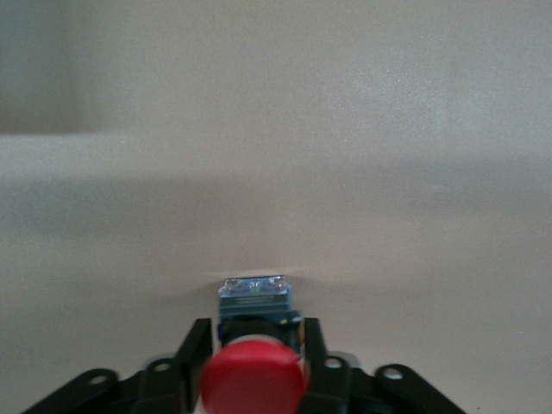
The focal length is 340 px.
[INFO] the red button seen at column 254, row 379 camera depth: 11.2 centimetres.
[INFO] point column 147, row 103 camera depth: 16.4 centimetres.
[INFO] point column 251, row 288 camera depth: 16.9 centimetres.
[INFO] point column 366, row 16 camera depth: 16.5 centimetres.
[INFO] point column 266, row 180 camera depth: 17.6 centimetres.
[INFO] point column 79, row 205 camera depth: 17.0 centimetres.
